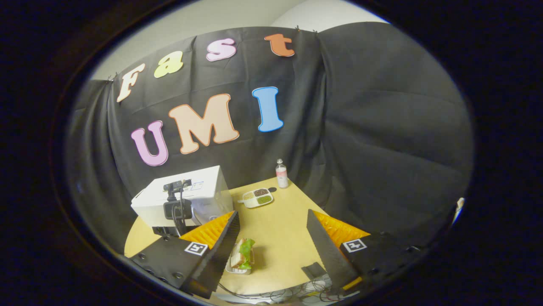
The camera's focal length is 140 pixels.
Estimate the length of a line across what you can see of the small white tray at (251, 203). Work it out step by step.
Real size ≈ 16.7 cm
Opposite edges: (242, 202), (271, 193)
Size in pixels = √((271 − 242)² + (202 − 193)²) = 30 px
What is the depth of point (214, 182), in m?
0.479
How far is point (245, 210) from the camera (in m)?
0.643
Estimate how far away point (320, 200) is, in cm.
110.8
